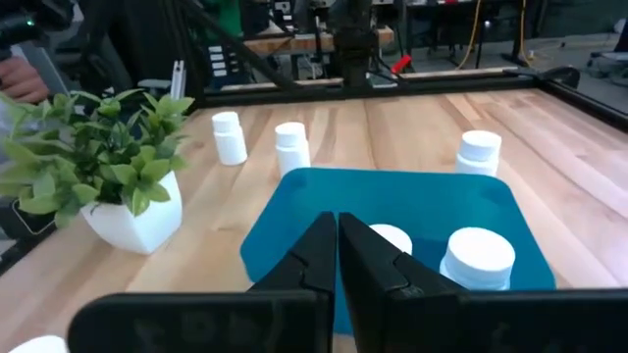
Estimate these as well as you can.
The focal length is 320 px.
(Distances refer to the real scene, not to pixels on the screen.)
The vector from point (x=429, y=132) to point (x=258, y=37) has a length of 1.457 metres.
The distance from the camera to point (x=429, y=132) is 0.505 metres.
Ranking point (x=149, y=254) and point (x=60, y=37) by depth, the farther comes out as point (x=60, y=37).
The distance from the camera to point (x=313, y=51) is 1.617 metres.
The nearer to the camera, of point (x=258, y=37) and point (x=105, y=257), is point (x=105, y=257).
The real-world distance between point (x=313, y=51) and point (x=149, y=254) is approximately 1.489 metres.
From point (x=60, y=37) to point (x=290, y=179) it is 0.671 metres.
